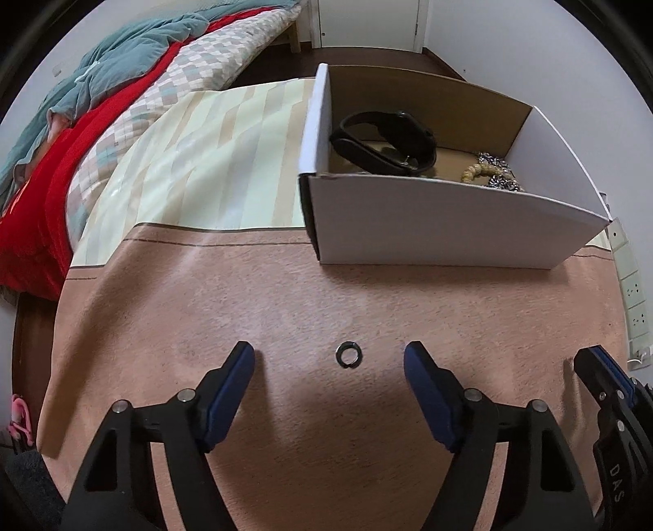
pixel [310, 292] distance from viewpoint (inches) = 5
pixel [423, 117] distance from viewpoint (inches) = 6
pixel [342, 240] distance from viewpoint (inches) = 5
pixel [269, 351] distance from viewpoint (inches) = 5
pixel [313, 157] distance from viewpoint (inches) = 3
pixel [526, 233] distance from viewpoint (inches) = 4
